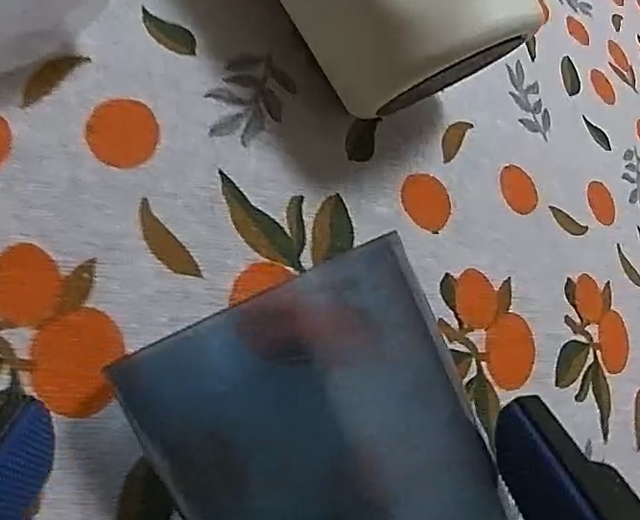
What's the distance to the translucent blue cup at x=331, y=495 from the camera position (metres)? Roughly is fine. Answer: Somewhere near 0.09 m.
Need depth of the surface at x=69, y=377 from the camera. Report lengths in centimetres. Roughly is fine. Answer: That's 13 cm.
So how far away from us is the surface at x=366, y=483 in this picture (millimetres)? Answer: 95 mm or so.
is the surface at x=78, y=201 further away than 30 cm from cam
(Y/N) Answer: N
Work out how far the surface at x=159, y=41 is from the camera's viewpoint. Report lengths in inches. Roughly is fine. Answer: The depth is 7 in.
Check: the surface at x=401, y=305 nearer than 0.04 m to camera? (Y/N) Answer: N
